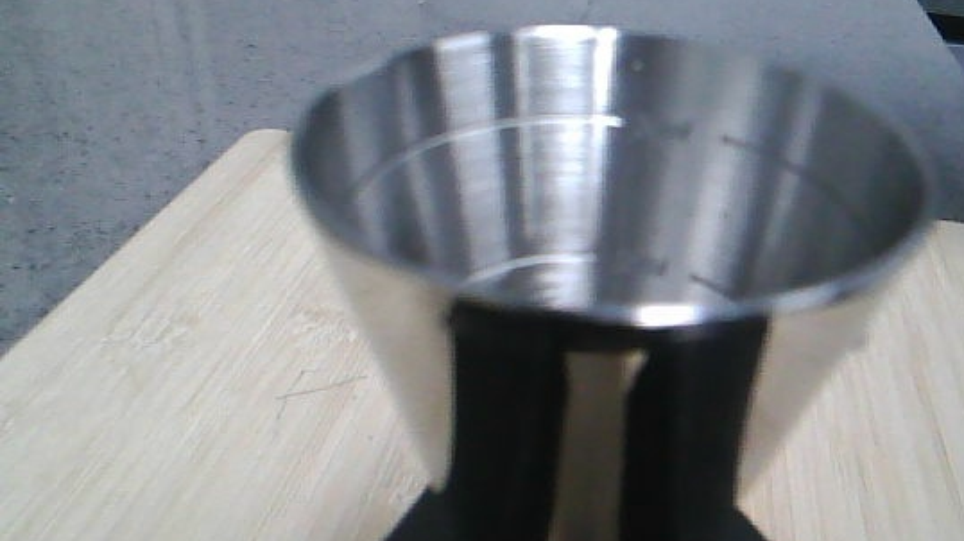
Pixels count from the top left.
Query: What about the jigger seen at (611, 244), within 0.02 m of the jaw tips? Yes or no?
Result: no
